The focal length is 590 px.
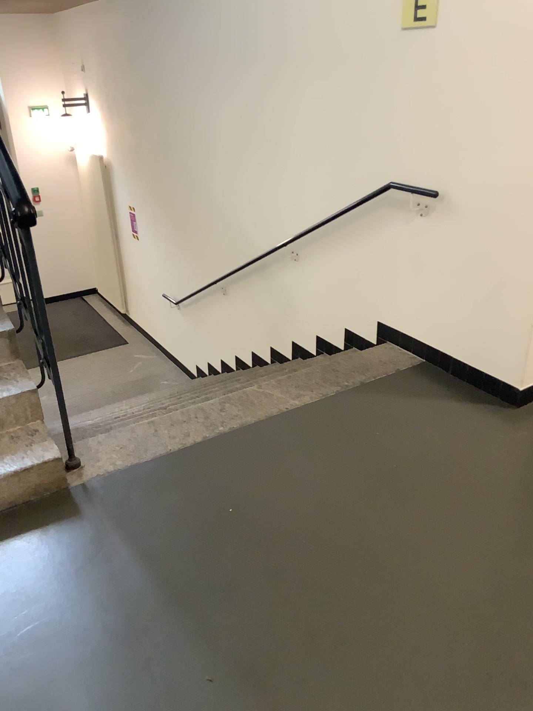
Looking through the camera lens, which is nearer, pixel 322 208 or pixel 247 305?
pixel 322 208

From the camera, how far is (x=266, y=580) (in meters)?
1.85

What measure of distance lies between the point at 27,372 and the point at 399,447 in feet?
5.30

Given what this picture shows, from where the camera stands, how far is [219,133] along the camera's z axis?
4473mm

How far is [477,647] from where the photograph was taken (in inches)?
64.1

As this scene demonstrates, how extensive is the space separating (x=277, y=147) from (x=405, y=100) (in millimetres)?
1178

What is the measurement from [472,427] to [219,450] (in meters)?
1.11

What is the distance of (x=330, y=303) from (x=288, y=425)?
4.40ft

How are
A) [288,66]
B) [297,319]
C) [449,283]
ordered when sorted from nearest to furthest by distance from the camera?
1. [449,283]
2. [288,66]
3. [297,319]

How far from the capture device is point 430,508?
213 cm

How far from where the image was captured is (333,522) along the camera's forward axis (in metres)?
2.08

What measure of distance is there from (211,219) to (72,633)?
147 inches

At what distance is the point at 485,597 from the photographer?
1776 millimetres

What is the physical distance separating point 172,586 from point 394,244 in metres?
2.10

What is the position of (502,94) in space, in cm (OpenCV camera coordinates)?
(96, -102, 238)

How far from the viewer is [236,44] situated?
13.1 ft

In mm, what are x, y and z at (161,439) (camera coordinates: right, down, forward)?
(-454, 396, 2561)

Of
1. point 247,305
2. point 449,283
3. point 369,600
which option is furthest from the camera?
point 247,305

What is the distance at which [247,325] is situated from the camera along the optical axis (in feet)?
15.9

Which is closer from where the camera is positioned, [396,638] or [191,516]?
[396,638]

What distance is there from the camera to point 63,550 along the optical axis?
1983 mm

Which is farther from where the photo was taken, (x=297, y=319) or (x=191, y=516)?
(x=297, y=319)

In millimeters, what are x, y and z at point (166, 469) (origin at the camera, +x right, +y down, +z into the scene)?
(-400, 492, 2383)
